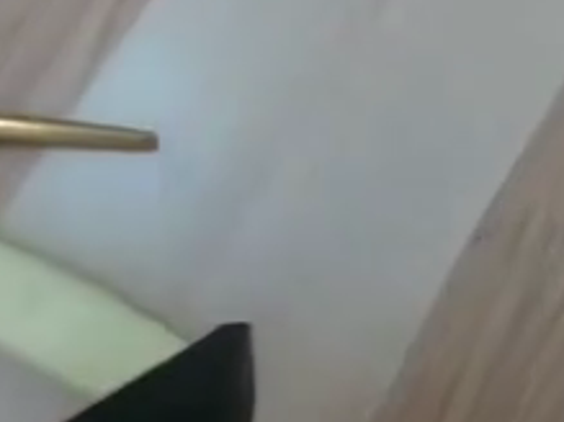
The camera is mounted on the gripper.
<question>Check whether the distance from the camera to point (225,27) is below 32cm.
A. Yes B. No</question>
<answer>A. Yes</answer>
